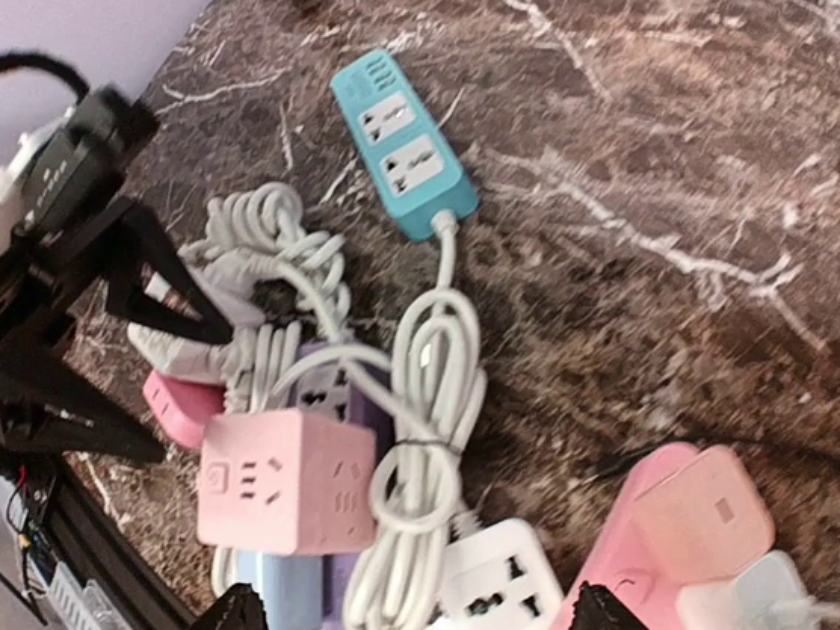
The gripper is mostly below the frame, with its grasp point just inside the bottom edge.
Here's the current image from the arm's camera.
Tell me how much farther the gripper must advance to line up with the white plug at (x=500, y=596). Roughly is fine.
8 centimeters from the fingertips.

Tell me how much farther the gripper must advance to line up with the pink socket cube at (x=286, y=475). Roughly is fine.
9 centimeters from the fingertips.

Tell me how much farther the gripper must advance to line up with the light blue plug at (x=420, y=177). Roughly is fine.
24 centimeters from the fingertips.

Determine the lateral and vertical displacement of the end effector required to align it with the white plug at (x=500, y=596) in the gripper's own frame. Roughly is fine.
To line the gripper up with the white plug at (x=500, y=596) in its own frame, it should move 3 centimeters to the right and 10 centimeters down.

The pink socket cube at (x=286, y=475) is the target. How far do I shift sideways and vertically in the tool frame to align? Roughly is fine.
Move 5 centimeters to the left and 4 centimeters down.

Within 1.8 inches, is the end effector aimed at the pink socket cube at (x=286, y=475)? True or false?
false

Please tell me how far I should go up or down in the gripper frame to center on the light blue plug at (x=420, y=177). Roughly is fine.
The gripper's vertical error to the light blue plug at (x=420, y=177), expressed in its own frame, is 5 centimeters up.

